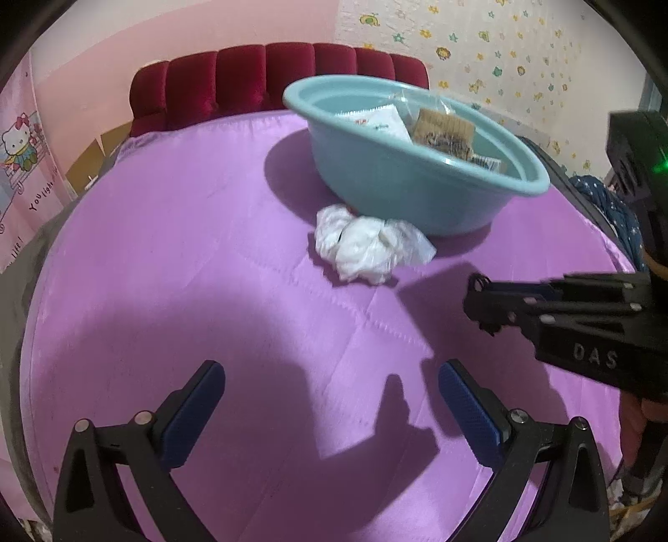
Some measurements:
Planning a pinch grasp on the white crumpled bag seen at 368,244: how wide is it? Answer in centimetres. ~4.3 cm
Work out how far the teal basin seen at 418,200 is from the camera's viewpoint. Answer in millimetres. ~163 mm
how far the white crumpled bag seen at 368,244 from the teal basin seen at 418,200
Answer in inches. ~2.0 in
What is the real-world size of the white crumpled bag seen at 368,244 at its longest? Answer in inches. ~3.0 in
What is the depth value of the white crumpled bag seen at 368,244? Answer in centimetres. ~16.0 cm
